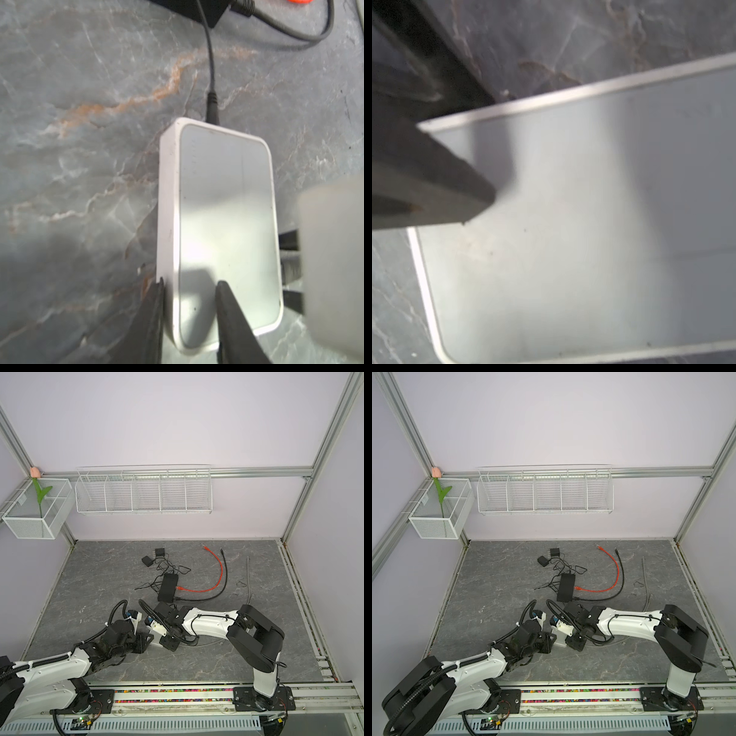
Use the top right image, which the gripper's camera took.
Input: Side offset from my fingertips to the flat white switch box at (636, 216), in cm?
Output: 2.8 centimeters to the right
